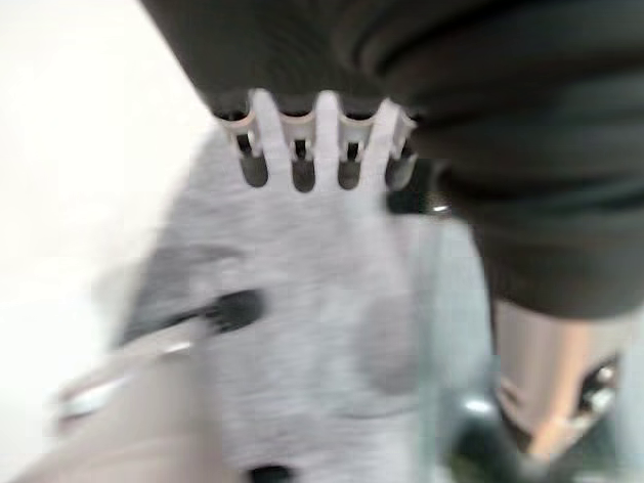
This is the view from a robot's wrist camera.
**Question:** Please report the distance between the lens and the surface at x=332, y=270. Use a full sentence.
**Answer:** The surface at x=332, y=270 is at a depth of 70.9 centimetres.

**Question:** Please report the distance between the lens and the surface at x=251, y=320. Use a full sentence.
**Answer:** The surface at x=251, y=320 is at a depth of 61.9 centimetres.

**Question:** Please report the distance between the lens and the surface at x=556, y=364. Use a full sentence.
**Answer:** The surface at x=556, y=364 is at a depth of 7.6 centimetres.

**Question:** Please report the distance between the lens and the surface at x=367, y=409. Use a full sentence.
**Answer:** The surface at x=367, y=409 is at a depth of 68.8 centimetres.

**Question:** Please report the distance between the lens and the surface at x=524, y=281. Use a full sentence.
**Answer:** The surface at x=524, y=281 is at a depth of 6.7 centimetres.

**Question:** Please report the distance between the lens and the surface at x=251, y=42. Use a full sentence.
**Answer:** The surface at x=251, y=42 is at a depth of 6.7 centimetres.

